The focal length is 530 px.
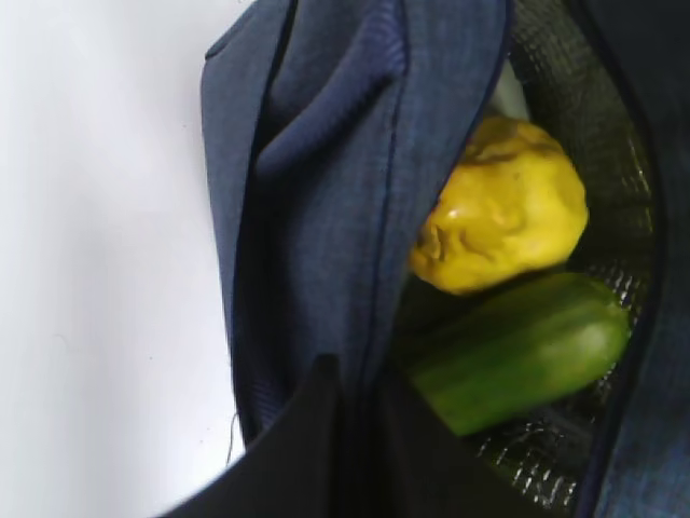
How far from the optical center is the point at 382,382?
0.10m

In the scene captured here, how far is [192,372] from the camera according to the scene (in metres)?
0.32

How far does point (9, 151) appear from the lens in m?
0.32

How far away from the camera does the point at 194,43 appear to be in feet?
1.07

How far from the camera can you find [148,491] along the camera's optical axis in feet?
1.02

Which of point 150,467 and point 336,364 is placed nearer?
point 336,364

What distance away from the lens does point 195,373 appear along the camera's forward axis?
1.034ft

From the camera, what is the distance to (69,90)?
32.2 centimetres

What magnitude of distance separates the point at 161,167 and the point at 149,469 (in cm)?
17.8

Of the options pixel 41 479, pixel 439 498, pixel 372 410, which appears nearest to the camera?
pixel 439 498

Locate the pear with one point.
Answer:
(501, 204)

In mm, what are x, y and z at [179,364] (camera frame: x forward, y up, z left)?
(315, -73, 98)

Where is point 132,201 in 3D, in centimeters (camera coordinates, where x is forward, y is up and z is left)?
(31.9, 2.4, 12.7)

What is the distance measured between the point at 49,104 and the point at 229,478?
320 millimetres

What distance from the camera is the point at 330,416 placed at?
8.8 cm

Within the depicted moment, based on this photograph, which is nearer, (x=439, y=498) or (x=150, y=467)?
(x=439, y=498)

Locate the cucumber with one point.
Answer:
[518, 346]

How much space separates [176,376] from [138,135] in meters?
0.14

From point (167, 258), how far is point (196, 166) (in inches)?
2.27
